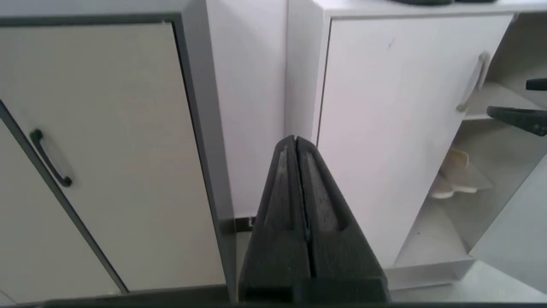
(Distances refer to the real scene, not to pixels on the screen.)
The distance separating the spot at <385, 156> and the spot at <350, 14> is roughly 0.266m.
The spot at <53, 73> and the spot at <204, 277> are 0.553m apart.
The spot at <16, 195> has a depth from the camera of 0.474m.
